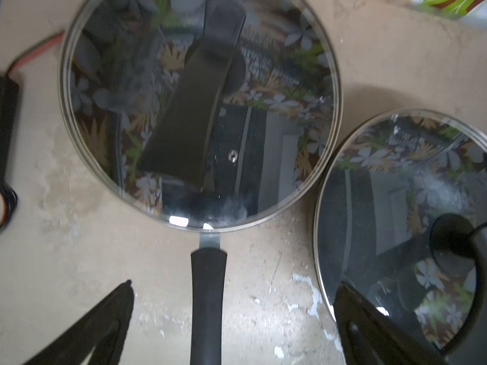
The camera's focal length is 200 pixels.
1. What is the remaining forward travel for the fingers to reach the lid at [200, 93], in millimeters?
about 96 mm
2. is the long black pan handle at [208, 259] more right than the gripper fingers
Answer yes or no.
no
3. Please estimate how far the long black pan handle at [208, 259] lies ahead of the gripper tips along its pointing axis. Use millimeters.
about 89 mm
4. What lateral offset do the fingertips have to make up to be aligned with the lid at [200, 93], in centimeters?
2.6 cm left
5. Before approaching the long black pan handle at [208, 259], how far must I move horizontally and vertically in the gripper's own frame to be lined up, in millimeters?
28 mm left and 74 mm down
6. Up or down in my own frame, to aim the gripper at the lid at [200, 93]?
up
